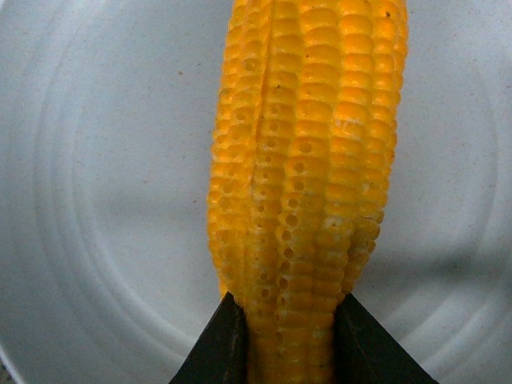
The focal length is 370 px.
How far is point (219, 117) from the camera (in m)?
0.094
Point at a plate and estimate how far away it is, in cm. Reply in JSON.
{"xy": [89, 104], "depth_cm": 14.2}
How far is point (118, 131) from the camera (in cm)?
14.0
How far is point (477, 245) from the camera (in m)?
0.113
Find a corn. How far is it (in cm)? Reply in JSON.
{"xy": [315, 51], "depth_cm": 8.2}
